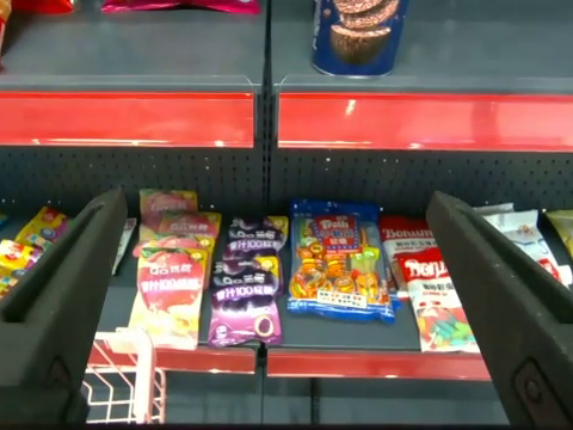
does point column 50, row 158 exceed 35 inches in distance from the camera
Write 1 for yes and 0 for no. 0
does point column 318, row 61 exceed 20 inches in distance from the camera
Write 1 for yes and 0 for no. 0
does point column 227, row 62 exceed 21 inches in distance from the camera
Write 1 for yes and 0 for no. 0
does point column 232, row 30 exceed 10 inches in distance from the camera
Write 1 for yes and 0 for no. 1
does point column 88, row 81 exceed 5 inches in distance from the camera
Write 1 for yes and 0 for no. 1
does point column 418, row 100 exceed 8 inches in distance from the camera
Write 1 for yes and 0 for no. 1
